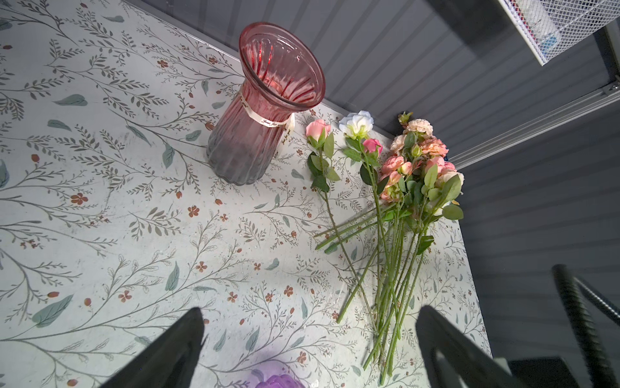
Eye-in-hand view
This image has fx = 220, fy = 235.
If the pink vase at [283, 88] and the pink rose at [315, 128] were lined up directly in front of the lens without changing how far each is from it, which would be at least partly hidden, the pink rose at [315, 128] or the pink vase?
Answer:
the pink rose
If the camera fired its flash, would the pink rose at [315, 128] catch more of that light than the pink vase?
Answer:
no
